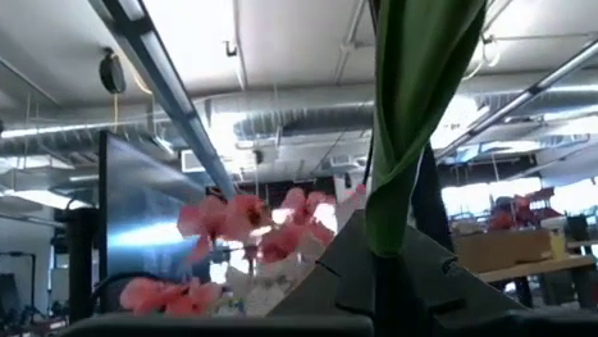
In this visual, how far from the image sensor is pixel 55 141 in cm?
433.6

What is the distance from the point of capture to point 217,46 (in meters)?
3.52

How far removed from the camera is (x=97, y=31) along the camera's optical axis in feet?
10.90

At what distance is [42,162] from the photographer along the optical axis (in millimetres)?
4668

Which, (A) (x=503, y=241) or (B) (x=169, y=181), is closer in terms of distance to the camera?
(B) (x=169, y=181)

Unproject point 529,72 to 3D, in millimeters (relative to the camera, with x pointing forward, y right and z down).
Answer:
(4089, 2407, -1004)

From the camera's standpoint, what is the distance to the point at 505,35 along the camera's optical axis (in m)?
3.52

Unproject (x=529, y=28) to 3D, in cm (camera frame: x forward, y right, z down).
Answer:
(345.7, 204.0, -123.7)

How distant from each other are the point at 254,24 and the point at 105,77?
135.9cm

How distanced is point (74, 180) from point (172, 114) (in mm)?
2525

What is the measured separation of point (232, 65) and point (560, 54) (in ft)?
10.45

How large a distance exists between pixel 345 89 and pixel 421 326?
4281 millimetres

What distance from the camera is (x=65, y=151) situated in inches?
177.89

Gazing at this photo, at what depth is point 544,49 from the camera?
12.344ft

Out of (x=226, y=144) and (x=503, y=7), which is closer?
(x=503, y=7)

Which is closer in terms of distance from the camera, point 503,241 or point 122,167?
point 122,167

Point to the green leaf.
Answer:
[419,81]

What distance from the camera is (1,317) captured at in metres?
4.50
